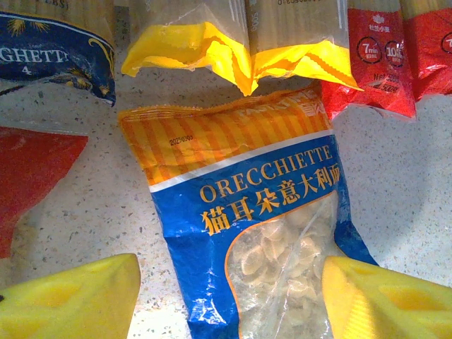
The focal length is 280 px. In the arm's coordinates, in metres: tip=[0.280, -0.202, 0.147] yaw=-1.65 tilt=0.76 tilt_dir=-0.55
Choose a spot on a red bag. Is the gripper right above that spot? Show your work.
Red bag: pixel (35, 158)
Where the gripper would land: (167, 243)
Error right in the picture: about -0.084 m
Error up in the picture: about 0.052 m
Picture right, in the arm's axes = (cos(yaw), sin(yaw)) = (cos(-1.65), sin(-1.65)) = (-0.079, -0.997)
Picture up, in the arm's axes = (-sin(yaw), cos(yaw)) = (0.997, -0.079)
Move = error right * picture right + error up * picture up = -0.084 * (-0.079, -0.997) + 0.052 * (0.997, -0.079) = (0.058, 0.080) m
New position = tip + move = (0.280, -0.202) + (0.058, 0.080) = (0.338, -0.122) m
Length of the move = sqrt(0.058^2 + 0.080^2) = 0.099 m
Lined up (within 0.02 m)? 0.099 >= 0.02, so no
